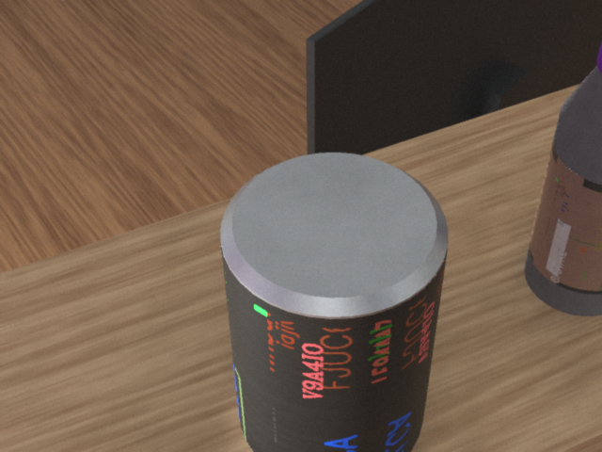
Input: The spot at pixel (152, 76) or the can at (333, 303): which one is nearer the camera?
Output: The can at (333, 303).
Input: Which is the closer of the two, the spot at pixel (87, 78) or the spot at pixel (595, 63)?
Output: The spot at pixel (595, 63).
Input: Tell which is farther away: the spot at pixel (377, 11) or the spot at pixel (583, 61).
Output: The spot at pixel (583, 61).
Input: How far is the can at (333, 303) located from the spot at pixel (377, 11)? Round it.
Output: 0.5 m.
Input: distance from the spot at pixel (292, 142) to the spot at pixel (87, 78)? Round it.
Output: 0.3 m.
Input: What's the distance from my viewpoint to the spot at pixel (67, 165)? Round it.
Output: 1.3 m.
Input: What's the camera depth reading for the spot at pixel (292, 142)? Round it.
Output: 1.3 m.
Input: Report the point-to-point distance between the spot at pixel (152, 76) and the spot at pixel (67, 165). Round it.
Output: 0.2 m.
